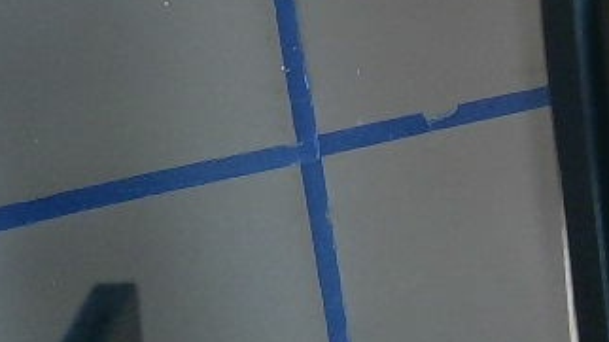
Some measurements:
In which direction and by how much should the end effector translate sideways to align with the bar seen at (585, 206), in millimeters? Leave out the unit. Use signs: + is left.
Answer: -28
